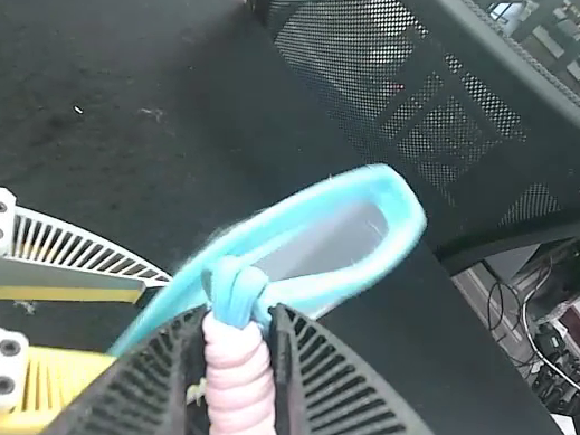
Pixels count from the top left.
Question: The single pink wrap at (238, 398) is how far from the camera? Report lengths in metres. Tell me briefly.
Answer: Roughly 0.119 metres from the viewpoint.

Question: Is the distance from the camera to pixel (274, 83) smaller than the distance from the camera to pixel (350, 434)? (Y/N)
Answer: N

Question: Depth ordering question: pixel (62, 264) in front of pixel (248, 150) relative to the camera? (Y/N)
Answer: Y

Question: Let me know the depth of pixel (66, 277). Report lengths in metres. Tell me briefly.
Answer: Its depth is about 0.181 metres.

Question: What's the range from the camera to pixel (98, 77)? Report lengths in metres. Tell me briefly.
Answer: Around 0.452 metres.

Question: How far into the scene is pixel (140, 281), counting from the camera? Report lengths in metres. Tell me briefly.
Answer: It's roughly 0.203 metres from the lens.

